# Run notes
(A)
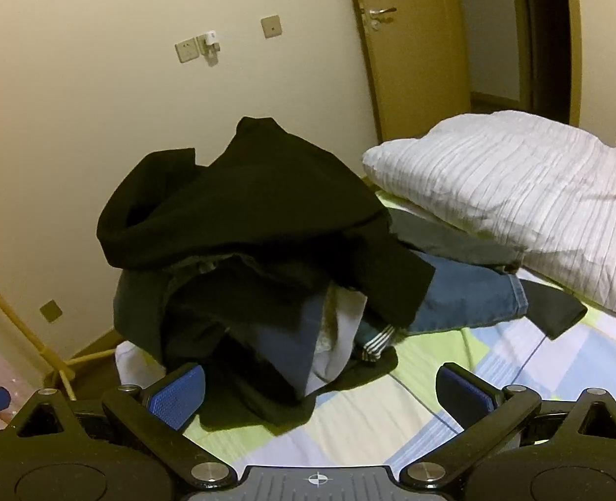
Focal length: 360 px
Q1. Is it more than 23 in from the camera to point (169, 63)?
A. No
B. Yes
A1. B.

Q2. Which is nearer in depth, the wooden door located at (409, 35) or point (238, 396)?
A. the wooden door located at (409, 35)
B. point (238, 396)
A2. B.

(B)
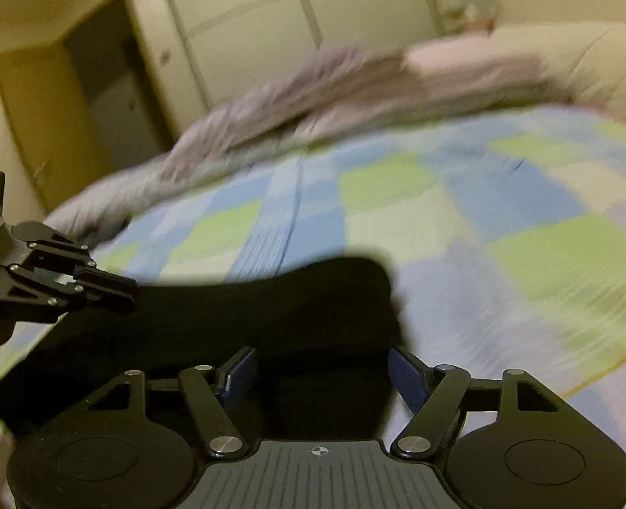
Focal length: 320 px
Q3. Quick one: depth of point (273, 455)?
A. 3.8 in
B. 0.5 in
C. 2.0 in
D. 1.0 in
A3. C.

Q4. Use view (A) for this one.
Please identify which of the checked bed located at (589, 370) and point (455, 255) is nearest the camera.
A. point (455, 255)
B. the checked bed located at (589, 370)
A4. B.

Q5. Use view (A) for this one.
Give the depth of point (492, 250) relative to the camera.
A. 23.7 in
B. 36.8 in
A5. A.

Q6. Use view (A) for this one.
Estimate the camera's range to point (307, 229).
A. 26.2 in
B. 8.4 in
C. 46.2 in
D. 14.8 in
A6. D.

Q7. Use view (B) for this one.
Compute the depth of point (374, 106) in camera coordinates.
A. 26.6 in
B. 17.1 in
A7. A.

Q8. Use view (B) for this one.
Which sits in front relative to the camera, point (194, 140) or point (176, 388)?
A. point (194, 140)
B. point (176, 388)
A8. B.

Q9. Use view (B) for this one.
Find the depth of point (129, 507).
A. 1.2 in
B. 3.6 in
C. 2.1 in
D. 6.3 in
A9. A.

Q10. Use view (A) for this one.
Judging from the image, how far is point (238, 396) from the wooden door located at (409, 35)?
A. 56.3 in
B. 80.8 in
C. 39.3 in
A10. B.

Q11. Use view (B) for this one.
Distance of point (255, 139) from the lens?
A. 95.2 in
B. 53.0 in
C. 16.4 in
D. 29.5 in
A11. D.

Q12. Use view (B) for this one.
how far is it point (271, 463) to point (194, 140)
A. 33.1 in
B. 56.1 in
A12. A.

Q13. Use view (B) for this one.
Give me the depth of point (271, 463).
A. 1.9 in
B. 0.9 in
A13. A.

